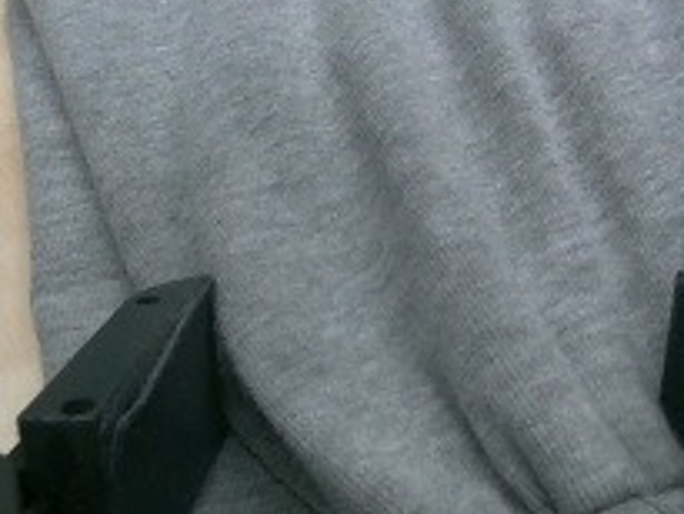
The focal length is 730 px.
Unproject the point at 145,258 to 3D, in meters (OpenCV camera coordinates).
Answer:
(-0.027, 0.000, 0.100)

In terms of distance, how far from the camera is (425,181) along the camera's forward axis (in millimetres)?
102

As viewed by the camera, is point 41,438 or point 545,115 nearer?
point 41,438

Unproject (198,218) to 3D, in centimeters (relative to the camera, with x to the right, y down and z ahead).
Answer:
(-2.0, -0.5, 10.2)

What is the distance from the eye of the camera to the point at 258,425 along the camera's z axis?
93mm

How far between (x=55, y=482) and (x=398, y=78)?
0.08m

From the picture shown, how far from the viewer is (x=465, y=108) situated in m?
0.12

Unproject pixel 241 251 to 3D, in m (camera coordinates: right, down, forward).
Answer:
(-0.013, -0.001, 0.098)

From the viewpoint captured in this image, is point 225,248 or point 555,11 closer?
point 225,248

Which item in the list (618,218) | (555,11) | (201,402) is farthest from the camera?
(555,11)

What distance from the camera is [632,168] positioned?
0.11m

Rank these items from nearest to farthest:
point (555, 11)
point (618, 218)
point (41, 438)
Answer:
point (41, 438), point (618, 218), point (555, 11)

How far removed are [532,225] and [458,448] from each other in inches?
1.36

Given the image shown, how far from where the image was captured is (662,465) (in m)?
0.09

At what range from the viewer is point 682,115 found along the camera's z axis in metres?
0.12

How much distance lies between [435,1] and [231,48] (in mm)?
41

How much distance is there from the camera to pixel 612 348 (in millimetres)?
95

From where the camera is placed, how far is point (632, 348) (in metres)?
0.10

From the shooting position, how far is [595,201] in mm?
108

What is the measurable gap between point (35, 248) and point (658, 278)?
0.295 ft

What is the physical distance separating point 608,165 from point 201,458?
75 millimetres

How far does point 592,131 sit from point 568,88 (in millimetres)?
10
